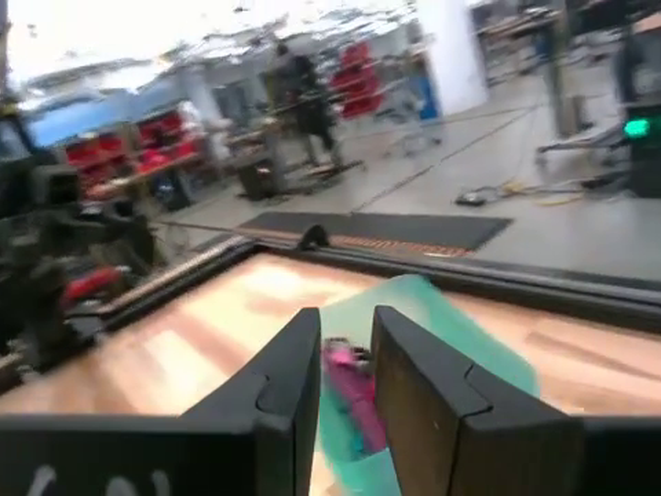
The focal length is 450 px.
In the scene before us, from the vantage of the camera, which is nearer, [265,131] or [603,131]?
[603,131]

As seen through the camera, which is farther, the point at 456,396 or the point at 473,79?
the point at 473,79

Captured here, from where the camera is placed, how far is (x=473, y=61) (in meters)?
5.440

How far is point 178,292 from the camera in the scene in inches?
30.06

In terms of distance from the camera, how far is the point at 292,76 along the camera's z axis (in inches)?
196.43

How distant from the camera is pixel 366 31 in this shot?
528.6 centimetres

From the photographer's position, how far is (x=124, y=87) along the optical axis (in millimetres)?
5023

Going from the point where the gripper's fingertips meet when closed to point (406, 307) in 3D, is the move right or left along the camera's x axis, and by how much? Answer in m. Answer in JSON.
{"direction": "right", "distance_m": 0.065}

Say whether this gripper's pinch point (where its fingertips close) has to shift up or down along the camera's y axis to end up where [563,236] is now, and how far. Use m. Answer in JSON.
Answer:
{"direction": "up", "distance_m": 0.080}

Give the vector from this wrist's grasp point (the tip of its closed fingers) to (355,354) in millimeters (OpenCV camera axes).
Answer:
(16, 68, 254)

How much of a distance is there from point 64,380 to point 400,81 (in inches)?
215.64

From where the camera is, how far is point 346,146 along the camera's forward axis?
5.493 meters

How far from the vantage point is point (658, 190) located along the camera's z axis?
8.050ft

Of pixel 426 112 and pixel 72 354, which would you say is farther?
pixel 426 112

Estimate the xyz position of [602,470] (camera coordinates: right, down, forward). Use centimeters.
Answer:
(2.2, 1.8, 3.8)

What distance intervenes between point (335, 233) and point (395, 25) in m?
3.140

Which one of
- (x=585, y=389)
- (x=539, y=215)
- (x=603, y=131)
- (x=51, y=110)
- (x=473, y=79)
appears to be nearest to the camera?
(x=585, y=389)

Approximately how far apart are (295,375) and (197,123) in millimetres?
5775

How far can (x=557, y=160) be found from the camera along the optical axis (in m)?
3.473

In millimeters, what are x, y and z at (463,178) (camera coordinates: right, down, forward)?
(1101, -580, 3792)

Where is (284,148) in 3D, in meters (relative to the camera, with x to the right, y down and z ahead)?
(-0.573, -1.224, 5.452)

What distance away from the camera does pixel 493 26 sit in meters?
5.311

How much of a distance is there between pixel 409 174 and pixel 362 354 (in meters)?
4.265

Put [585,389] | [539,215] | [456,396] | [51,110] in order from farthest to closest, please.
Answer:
[51,110], [539,215], [585,389], [456,396]

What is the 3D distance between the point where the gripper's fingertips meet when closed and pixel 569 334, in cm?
32.3

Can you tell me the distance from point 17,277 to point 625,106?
2.854 m

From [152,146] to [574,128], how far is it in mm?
4409
